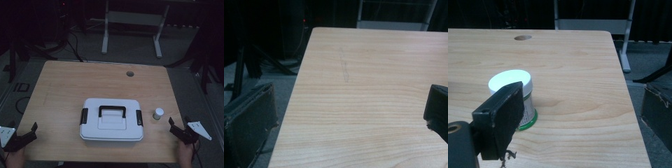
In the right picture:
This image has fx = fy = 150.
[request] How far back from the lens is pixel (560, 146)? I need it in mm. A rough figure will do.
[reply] 148 mm
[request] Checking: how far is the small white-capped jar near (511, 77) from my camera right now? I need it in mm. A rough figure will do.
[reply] 156 mm
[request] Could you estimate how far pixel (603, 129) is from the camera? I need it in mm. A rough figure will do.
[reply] 162 mm
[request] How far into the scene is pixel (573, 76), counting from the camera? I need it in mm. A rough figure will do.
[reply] 254 mm
